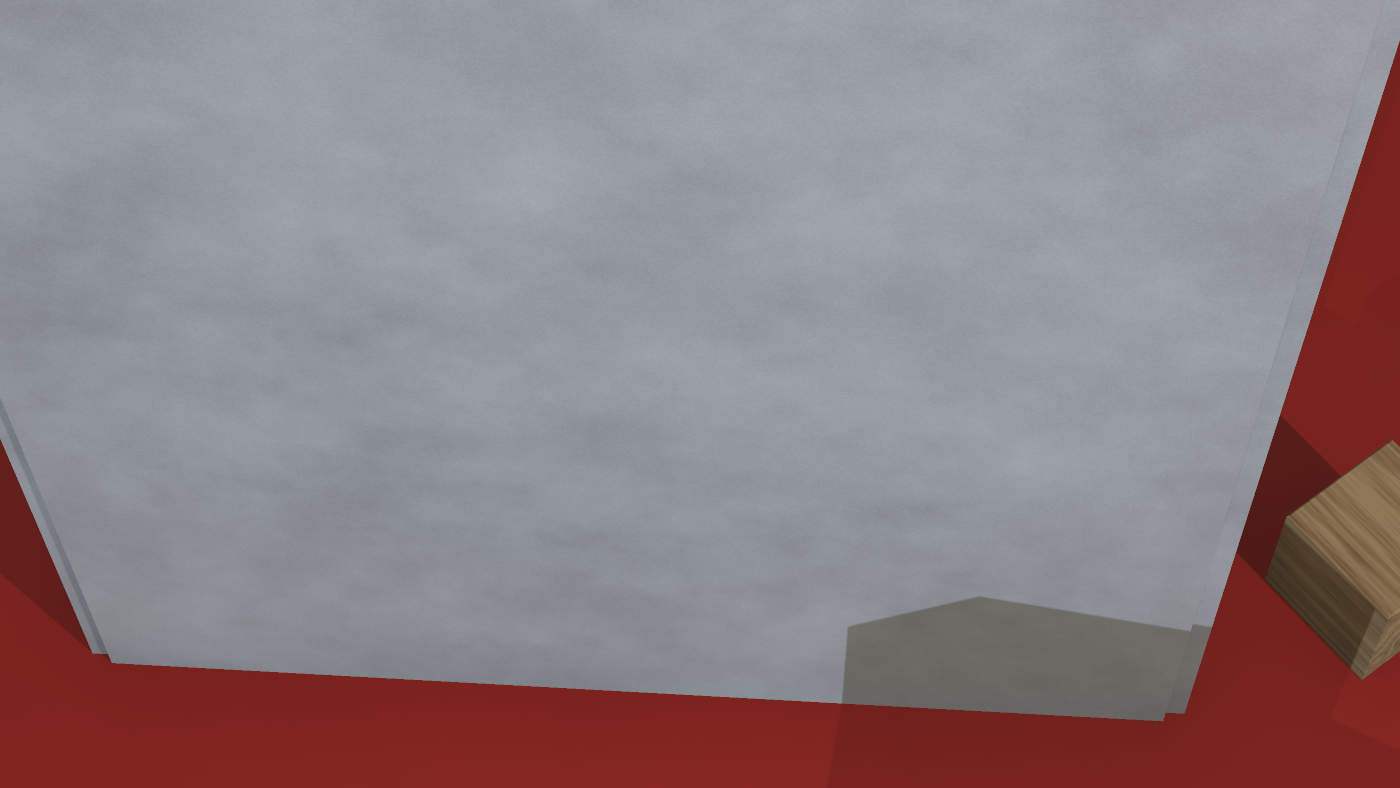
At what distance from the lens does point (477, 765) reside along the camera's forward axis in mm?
1088

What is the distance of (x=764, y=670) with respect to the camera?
107.8cm

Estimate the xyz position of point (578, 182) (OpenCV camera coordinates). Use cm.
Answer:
(-3.3, -5.8, 81.5)

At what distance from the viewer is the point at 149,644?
109.3 centimetres

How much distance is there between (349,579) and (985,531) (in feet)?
0.736

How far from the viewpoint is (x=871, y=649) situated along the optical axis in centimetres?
105.8

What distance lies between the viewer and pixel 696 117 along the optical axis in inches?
30.91

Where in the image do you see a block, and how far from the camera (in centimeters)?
[1347,562], 106.8 centimeters

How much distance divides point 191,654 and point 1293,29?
52.6 centimetres

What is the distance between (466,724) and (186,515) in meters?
0.151

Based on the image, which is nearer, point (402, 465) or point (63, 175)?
point (63, 175)

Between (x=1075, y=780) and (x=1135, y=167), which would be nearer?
(x=1135, y=167)

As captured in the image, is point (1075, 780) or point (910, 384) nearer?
point (910, 384)

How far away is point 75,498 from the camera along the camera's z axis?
39.23 inches

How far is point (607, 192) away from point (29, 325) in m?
0.198

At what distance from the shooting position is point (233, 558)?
3.372 feet

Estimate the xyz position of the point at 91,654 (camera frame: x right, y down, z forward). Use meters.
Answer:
(-0.227, 0.097, 1.111)

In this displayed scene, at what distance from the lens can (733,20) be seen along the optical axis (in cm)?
74.8
